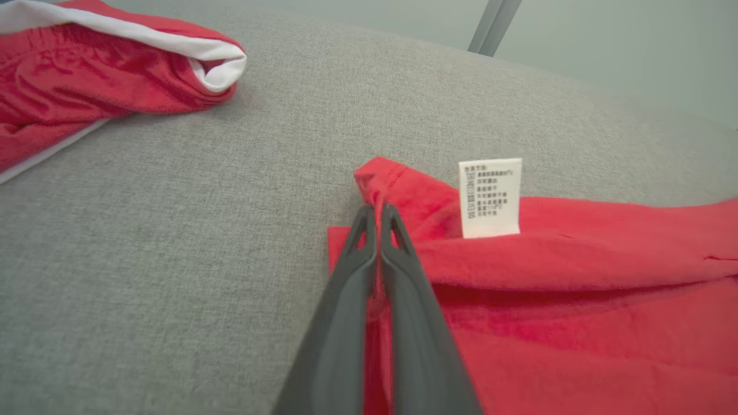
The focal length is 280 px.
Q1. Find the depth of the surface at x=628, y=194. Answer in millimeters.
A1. 211

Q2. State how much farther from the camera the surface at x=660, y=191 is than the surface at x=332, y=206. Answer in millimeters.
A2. 70

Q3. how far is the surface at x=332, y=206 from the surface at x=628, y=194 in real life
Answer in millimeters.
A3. 229

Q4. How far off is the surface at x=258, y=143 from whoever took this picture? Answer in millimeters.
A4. 171

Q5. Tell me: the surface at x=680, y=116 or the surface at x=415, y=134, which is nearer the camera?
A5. surface at x=415, y=134

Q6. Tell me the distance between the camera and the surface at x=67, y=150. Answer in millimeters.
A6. 145

